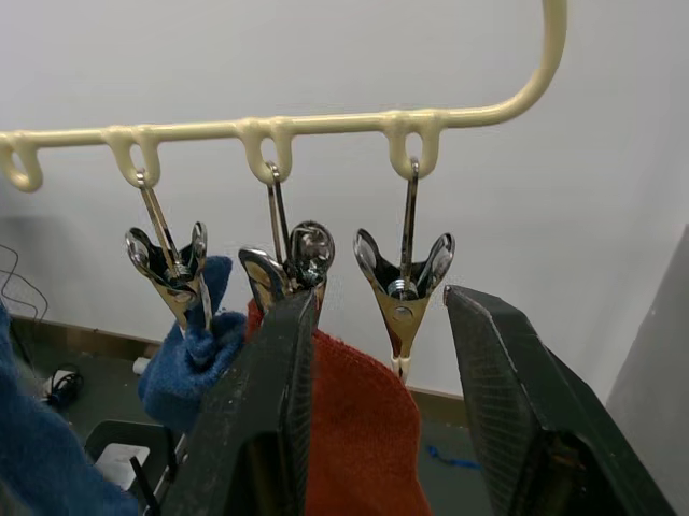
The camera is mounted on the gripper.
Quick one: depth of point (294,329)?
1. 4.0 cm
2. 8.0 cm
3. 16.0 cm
2.
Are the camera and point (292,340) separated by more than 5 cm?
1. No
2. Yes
2.
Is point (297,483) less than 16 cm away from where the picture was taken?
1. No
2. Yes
2.
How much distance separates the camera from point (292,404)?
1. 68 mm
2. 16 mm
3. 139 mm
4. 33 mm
1.
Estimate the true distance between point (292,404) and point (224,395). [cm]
1.1 cm
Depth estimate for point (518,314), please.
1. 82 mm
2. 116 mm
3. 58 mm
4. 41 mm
1.
